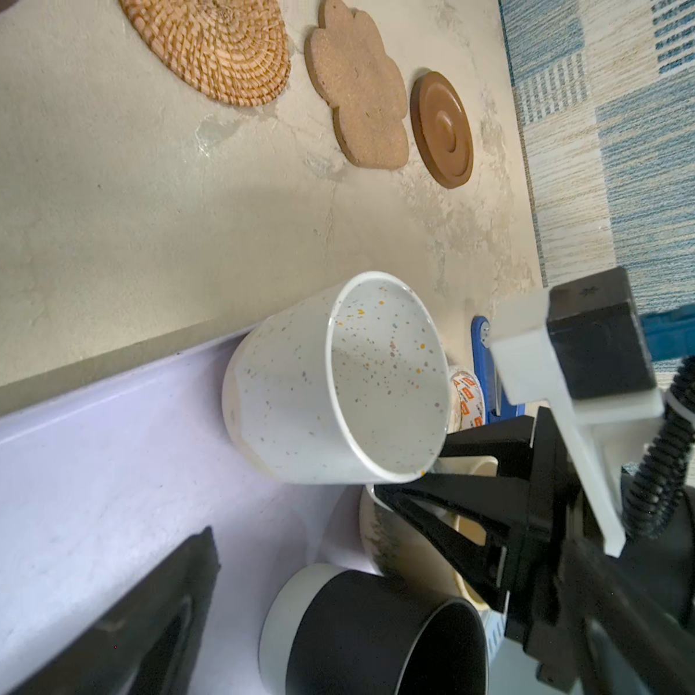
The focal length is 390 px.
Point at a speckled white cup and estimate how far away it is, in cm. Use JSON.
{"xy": [310, 392], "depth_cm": 15.4}
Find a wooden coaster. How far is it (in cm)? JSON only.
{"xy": [441, 128], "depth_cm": 41.5}
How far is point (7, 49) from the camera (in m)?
0.161
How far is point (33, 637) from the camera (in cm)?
15.2
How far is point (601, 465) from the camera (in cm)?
14.3
